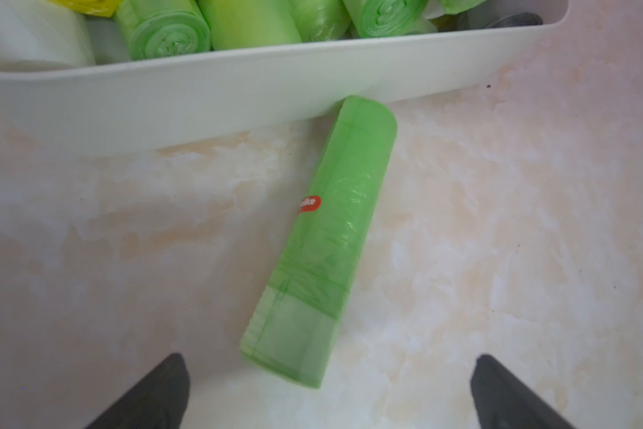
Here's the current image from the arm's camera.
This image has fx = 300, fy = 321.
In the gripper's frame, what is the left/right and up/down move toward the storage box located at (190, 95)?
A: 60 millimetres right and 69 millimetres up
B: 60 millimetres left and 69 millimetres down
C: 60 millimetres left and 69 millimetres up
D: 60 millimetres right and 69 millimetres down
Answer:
C
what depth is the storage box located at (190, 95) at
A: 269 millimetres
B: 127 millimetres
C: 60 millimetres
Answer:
B
